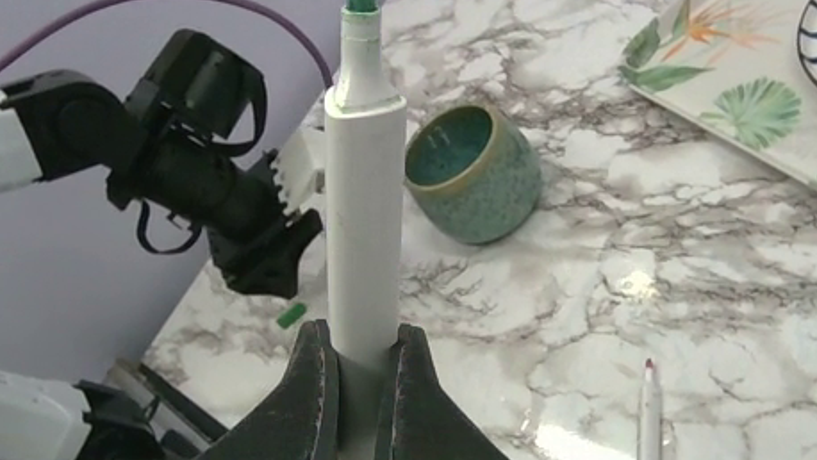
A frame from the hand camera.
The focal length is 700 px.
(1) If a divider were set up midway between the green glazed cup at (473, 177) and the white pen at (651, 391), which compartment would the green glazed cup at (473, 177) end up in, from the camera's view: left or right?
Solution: left
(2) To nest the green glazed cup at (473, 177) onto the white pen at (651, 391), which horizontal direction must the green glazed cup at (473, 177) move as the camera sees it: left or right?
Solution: right
